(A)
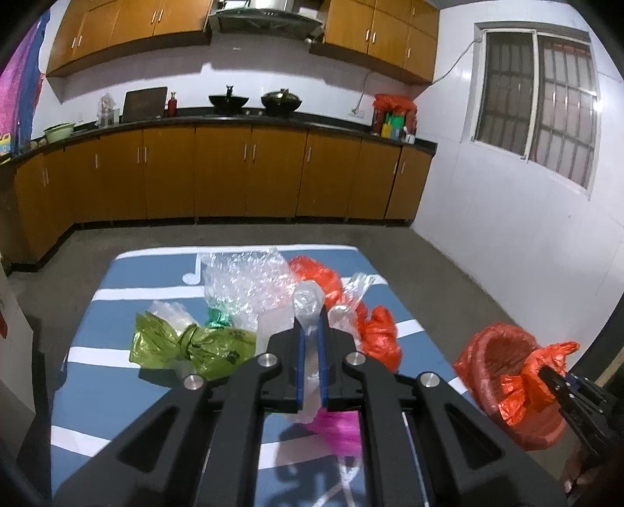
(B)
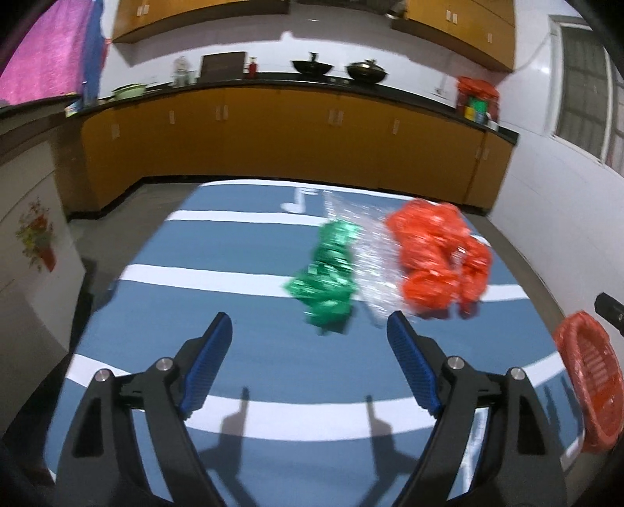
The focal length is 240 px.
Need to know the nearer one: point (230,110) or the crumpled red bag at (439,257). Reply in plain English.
Between the crumpled red bag at (439,257) and point (230,110), the nearer to the camera turns out to be the crumpled red bag at (439,257).

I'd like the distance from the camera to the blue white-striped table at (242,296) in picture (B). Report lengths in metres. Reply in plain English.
The blue white-striped table at (242,296) in picture (B) lies at roughly 0.22 m from the camera.

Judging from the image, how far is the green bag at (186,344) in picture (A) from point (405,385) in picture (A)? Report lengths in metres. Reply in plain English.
A straight line from the green bag at (186,344) in picture (A) to point (405,385) in picture (A) would be 0.20 m long.

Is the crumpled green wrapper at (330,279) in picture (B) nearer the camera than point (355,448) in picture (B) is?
nope

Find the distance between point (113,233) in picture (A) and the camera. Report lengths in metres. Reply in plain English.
Relative to the camera, point (113,233) in picture (A) sits at a depth of 1.30 m.

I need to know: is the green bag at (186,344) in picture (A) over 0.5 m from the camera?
nope

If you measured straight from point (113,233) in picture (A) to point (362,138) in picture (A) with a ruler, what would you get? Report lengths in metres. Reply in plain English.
From point (113,233) in picture (A) to point (362,138) in picture (A) it is 1.95 m.

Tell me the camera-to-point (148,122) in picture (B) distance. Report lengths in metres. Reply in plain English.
The camera is separated from point (148,122) in picture (B) by 1.26 m.

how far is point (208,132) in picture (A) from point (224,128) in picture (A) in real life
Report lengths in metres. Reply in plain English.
Straight-line distance, point (224,128) in picture (A) to point (208,132) in picture (A): 0.11 m.

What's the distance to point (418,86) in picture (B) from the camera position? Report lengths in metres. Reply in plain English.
Point (418,86) in picture (B) has a depth from the camera of 1.55 m.

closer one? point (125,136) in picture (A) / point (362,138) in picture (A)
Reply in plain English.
Looking at point (125,136) in picture (A) and point (362,138) in picture (A), the camera sits closer to point (125,136) in picture (A).

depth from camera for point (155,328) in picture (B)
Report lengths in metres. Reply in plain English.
Point (155,328) in picture (B) is at a depth of 0.17 m.

